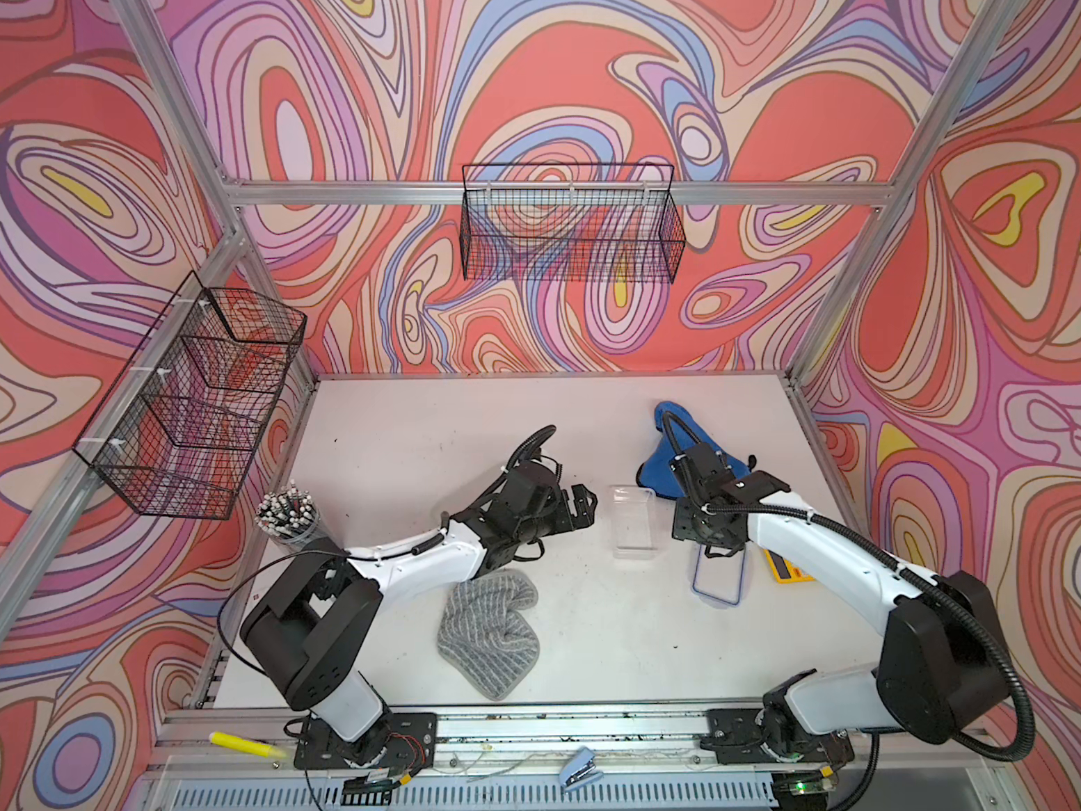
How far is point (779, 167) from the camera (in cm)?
90.4
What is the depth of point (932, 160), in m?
0.851
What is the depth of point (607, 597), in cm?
88.7
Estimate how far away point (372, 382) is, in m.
1.248
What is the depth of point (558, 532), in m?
0.785
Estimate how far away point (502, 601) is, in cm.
84.5
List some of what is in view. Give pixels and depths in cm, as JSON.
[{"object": "small blue-rimmed lunch box", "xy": [716, 597], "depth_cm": 88.2}, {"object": "cup of pens", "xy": [295, 517], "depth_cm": 78.1}]
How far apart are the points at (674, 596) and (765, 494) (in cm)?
37.0
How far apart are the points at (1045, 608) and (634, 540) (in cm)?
55.9
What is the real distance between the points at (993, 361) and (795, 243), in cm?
40.8
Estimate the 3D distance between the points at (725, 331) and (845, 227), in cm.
29.7
